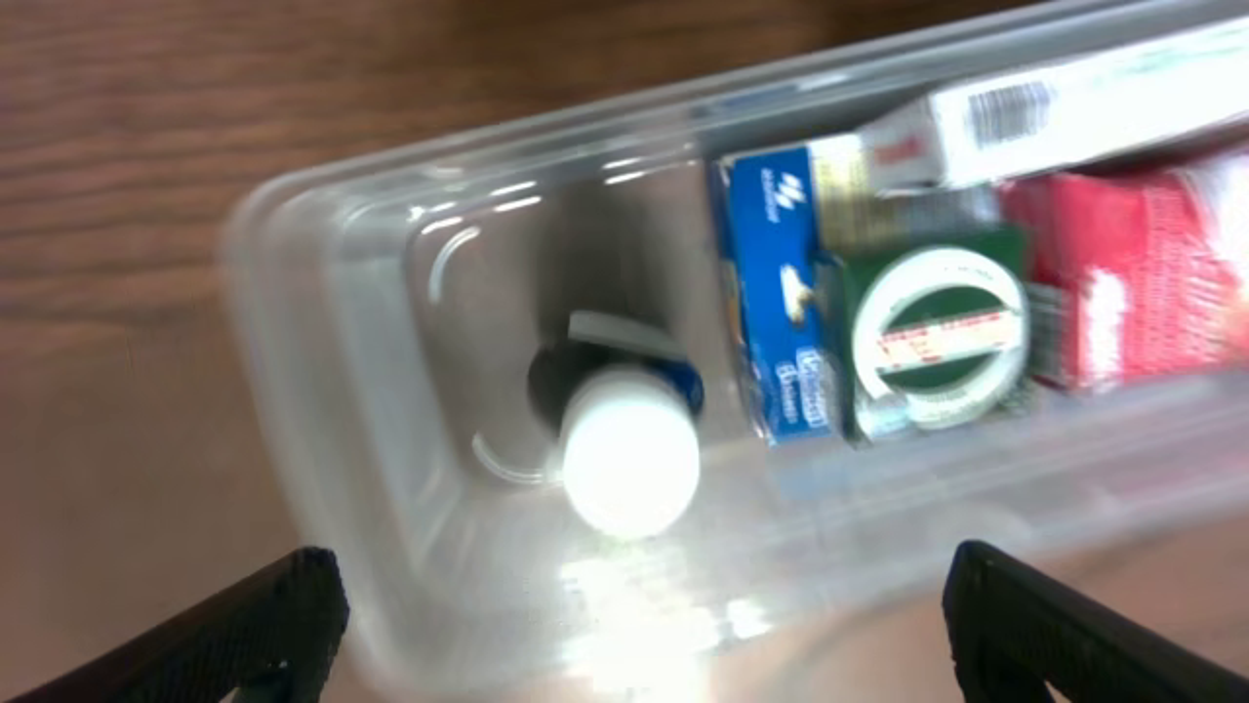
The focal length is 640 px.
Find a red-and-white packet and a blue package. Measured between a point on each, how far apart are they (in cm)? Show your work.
Red-and-white packet: at (1142, 235), depth ≈ 18.4 cm
Blue package: at (762, 182), depth ≈ 20.9 cm
Difference in the image plane ≈ 10.9 cm
Depth difference = 20.9 - 18.4 = 2.5 cm
Straight-line distance = sqrt(difference in the image plane^2 + depth difference^2) = sqrt(10.9^2 + 2.5^2) = 11.2 cm
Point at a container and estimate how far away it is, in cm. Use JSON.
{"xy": [418, 254], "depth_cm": 23.6}
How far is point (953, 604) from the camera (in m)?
0.093
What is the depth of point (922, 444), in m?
0.264
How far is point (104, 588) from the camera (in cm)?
25.0
